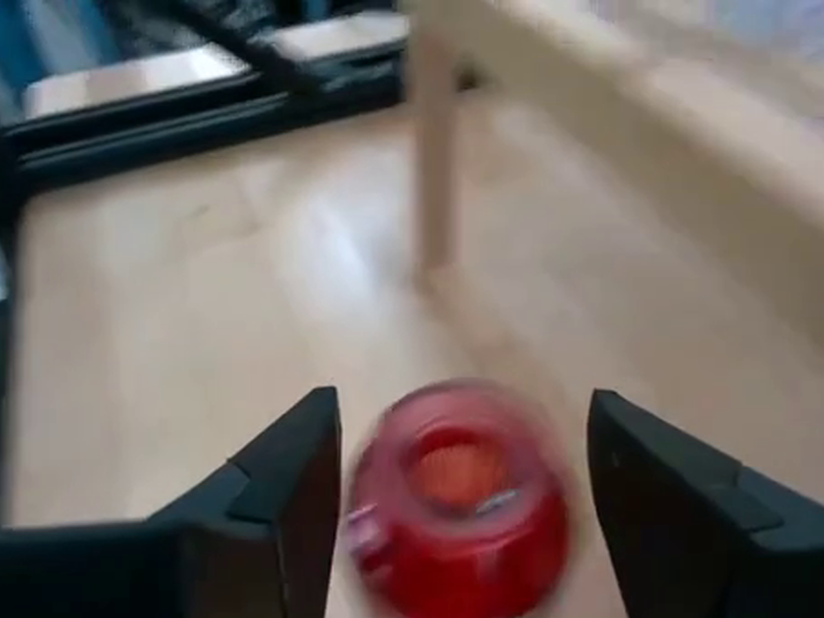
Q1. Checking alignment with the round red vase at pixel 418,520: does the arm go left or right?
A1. left

